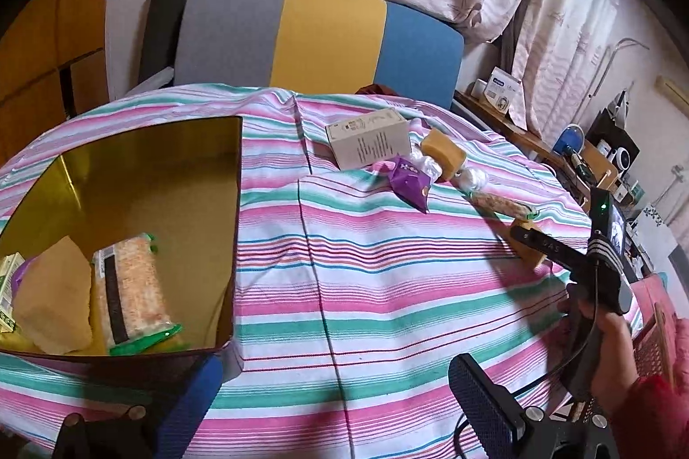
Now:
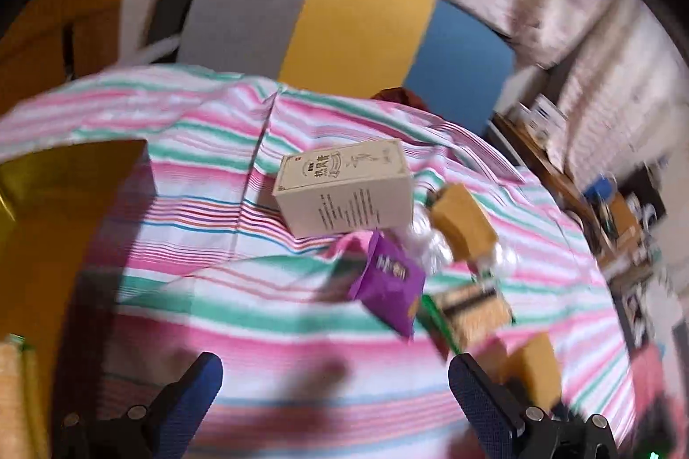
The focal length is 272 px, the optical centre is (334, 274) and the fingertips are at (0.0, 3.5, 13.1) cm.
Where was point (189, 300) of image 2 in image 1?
[297, 193]
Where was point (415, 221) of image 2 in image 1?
[413, 152]
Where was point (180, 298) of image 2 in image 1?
[291, 192]
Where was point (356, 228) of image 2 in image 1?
[379, 159]
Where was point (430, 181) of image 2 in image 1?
[415, 138]
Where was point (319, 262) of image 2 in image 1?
[367, 173]
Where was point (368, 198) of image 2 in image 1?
[384, 138]
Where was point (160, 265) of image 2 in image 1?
[265, 185]
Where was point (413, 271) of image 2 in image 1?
[420, 172]
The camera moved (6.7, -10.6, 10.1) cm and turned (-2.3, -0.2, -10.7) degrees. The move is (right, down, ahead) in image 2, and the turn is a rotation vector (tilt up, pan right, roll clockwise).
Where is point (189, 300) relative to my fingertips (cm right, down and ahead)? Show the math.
Same point in image 1: (297, 193)
Lens distortion: too large to triangulate
Depth by eye ≈ 14.3 cm
Right of the camera ≈ -8.5 cm
Down from the camera ≈ 1.5 cm
From the fingertips = (right, down, depth) - fingertips = (-8.5, 1.5, 14.3) - (0.0, 3.5, 13.1) = (-8.5, -2.0, 1.2) cm
Between the fingers? no
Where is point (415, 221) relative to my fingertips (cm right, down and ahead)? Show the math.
Same point in image 1: (413, 152)
Lens distortion: too large to triangulate
Depth by eye ≈ 20.5 cm
Right of the camera ≈ 6.4 cm
Down from the camera ≈ -4.2 cm
From the fingertips = (right, down, depth) - fingertips = (6.4, -4.2, 20.5) - (0.0, 3.5, 13.1) = (6.4, -7.7, 7.4) cm
Between the fingers? no
